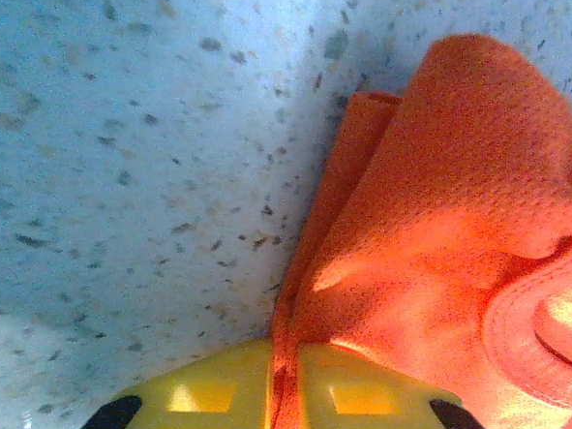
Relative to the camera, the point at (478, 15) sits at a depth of 8 centimetres.
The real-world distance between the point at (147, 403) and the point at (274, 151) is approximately 5 centimetres.
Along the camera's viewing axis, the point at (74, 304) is 6 centimetres out.
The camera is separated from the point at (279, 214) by 8 centimetres.
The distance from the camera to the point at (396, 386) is 7 centimetres.
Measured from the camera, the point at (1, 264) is 6 centimetres away.
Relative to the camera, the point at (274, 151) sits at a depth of 7 centimetres.
